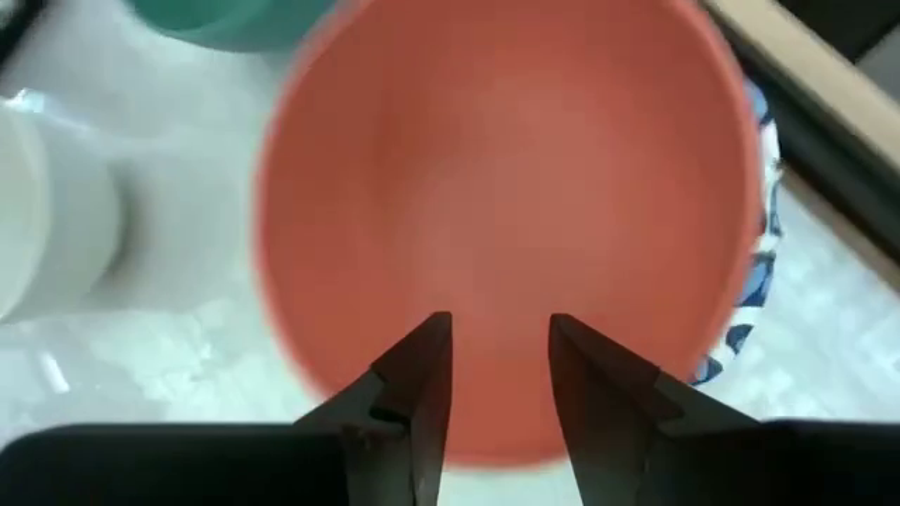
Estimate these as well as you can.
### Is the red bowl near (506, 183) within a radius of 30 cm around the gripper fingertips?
Yep.

